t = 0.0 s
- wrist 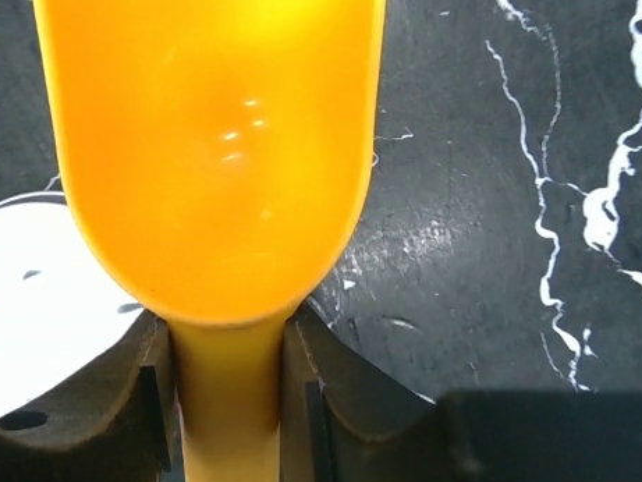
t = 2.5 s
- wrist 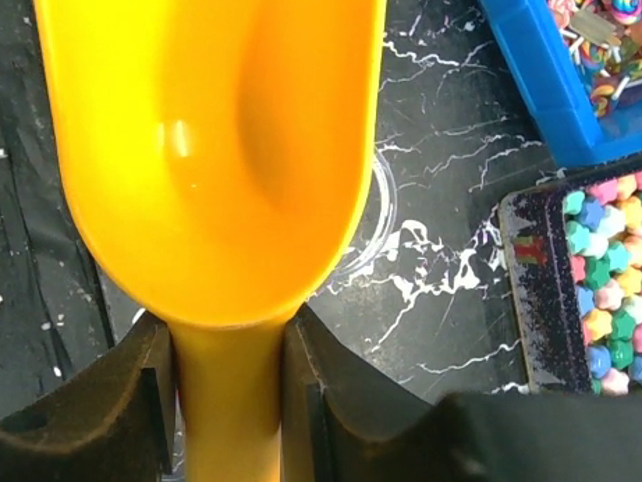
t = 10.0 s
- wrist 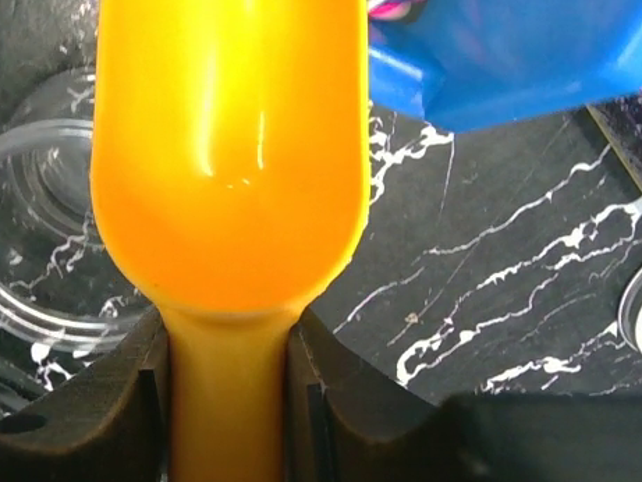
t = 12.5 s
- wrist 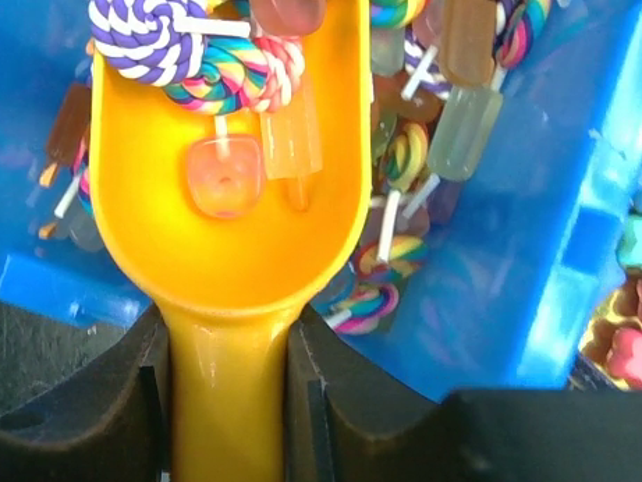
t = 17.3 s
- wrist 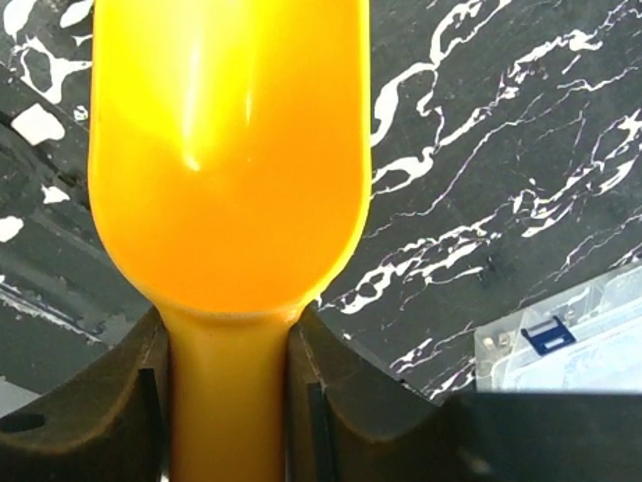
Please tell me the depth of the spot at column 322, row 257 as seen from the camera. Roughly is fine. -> Roughly 12 cm
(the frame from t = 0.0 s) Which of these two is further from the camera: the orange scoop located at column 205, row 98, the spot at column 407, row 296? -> The spot at column 407, row 296
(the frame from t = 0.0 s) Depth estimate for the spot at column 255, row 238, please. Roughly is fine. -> Roughly 12 cm
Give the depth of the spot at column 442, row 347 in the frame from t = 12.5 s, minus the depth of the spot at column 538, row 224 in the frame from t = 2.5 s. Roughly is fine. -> -25 cm
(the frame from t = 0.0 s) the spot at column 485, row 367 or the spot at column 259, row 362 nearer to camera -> The spot at column 259, row 362
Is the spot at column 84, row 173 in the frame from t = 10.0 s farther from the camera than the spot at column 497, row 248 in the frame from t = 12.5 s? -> Yes
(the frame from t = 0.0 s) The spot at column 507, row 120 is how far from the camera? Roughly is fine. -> Roughly 20 cm
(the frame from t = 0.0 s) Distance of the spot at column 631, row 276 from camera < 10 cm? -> No
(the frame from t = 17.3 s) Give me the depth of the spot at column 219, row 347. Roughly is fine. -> Roughly 11 cm
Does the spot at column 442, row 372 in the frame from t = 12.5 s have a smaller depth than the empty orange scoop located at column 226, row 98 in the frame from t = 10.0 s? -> No
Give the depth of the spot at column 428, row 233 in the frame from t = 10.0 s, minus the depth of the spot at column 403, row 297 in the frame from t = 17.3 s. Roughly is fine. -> -13 cm
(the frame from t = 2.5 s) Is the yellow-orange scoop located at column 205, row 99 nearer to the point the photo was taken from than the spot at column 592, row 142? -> Yes
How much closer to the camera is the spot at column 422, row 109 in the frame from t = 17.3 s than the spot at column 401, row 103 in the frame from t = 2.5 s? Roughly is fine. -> 10 cm
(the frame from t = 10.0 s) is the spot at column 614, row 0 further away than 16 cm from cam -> No
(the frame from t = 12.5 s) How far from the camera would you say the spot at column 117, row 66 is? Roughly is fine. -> Roughly 12 cm
